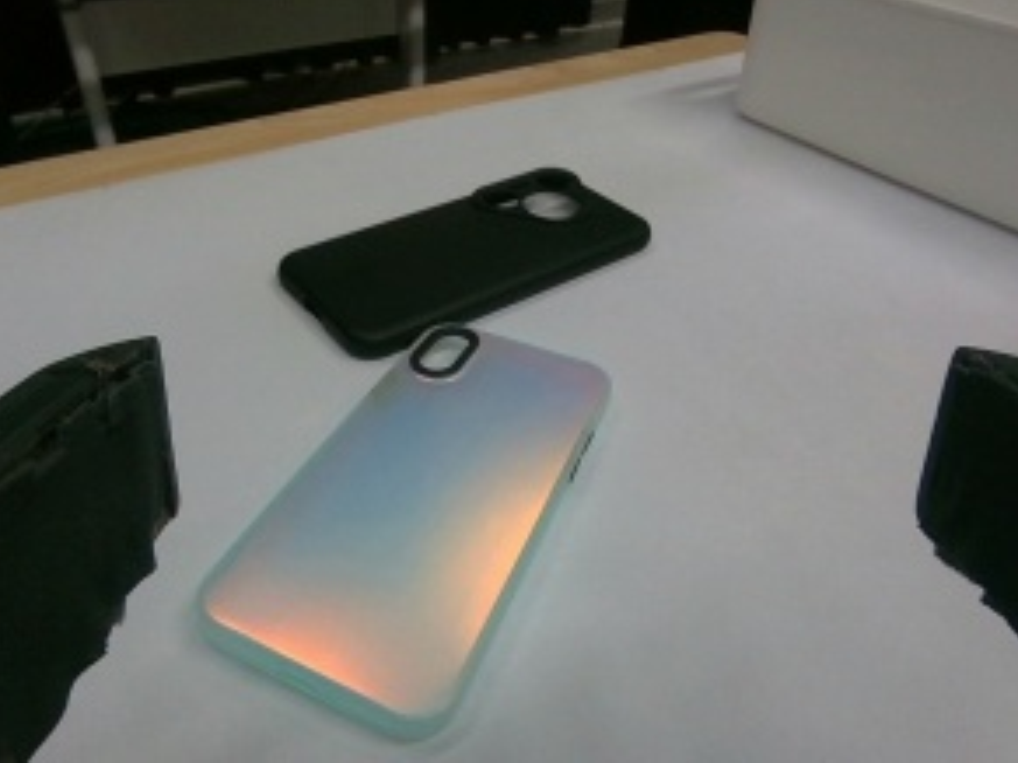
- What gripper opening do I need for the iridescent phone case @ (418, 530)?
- approx. 75 millimetres
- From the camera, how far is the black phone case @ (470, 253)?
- approx. 333 millimetres
